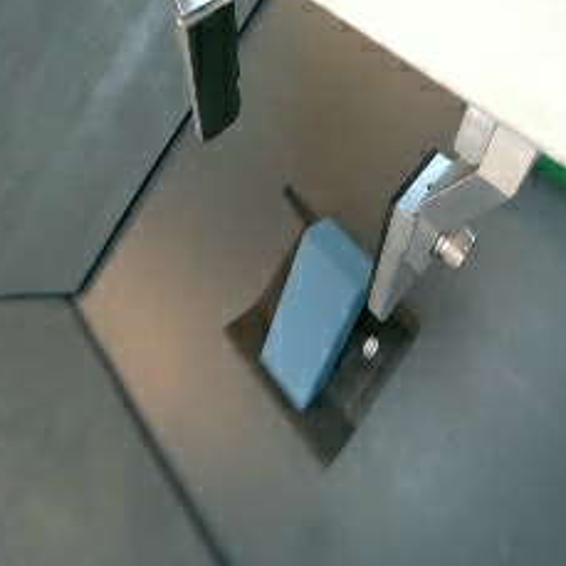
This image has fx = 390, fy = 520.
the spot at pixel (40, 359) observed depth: 388mm
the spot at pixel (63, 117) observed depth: 380mm
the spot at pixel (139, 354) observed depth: 397mm
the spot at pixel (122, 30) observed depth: 374mm
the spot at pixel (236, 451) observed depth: 353mm
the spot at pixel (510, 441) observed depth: 289mm
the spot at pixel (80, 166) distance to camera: 395mm
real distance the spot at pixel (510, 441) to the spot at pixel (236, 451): 222mm
